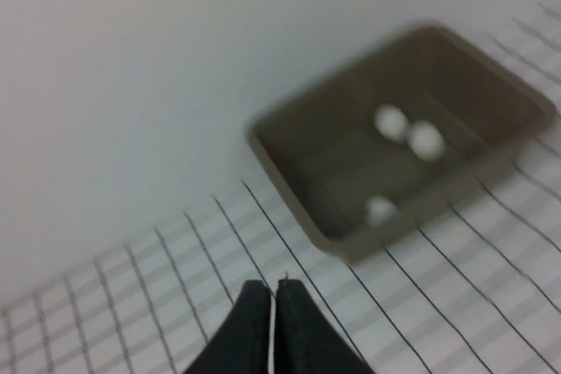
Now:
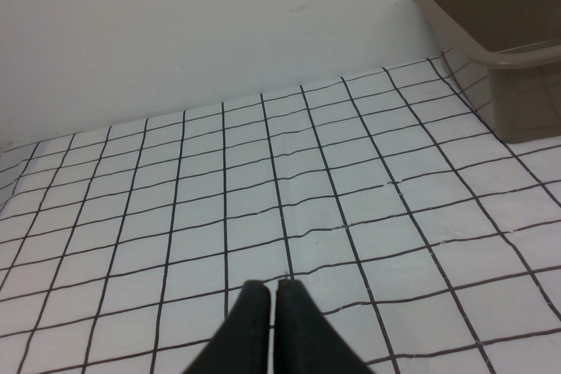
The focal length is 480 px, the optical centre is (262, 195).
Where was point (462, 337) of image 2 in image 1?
out of view
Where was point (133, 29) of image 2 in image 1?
[35, 228]
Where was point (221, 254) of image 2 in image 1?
out of view
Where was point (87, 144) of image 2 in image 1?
[24, 324]
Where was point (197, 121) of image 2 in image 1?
[114, 273]
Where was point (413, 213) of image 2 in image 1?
hidden
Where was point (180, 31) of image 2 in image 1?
[76, 215]
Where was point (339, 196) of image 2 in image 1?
hidden
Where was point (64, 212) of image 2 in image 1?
out of view
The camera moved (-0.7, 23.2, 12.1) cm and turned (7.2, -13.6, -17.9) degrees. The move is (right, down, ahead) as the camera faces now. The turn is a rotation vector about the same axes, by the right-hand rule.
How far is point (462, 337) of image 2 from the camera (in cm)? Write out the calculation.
Same point in image 1: out of view, so can't triangulate
Depth by eye: about 26.6 cm
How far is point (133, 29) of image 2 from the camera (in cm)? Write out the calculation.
Same point in image 1: (35, 228)
Lens distortion: small
Without the rotation = (35, 228) rotated by (-7.2, 13.6, 17.9) degrees = (152, 234)
Parallax in y = 234 - 29 = 205 px
Pixels from centre = 234 - 195 = 39 px
Depth = (focal length * move down - pixels from centre * move ahead) / parallax = (480 * 23.2 - 39 * 12.1) / 205 = (11136 - 471.9) / 205 = 10664.1 / 205 = 52.0 cm
